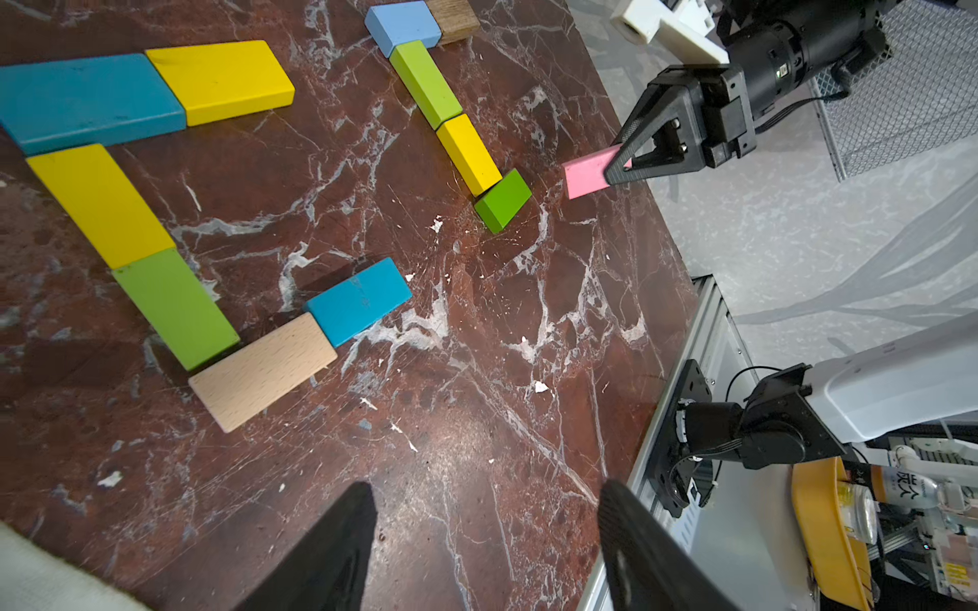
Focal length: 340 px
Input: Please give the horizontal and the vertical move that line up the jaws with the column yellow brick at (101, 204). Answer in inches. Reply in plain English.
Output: The in-plane displacement between the gripper axis and the column yellow brick at (101, 204) amounts to 6.6 inches to the left and 2.2 inches up.
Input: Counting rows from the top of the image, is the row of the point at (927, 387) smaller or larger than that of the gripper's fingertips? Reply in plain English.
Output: The row number is smaller for the point at (927, 387).
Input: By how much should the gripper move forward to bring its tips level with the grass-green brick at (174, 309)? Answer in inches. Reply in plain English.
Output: The fingertips would draw even with the grass-green brick at (174, 309) after a forward move of 3.0 inches.
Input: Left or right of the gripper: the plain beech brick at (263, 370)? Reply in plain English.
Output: The plain beech brick at (263, 370) is positioned to the gripper's left.
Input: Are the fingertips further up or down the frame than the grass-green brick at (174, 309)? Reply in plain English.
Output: In the frame, the fingertips appear further down.
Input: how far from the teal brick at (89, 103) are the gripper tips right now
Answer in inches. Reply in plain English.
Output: Distance from the fingertips to the teal brick at (89, 103): 9.0 inches.
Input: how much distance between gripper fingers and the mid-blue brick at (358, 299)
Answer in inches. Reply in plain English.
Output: The mid-blue brick at (358, 299) lies roughly 5.8 inches from the fingertips.
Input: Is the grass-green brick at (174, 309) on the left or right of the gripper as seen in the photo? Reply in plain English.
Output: Relative to the end effector, the grass-green brick at (174, 309) falls on the left.
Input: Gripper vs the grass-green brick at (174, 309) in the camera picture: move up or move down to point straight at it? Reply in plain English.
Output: In image space, the end effector points at the grass-green brick at (174, 309) after moving up.
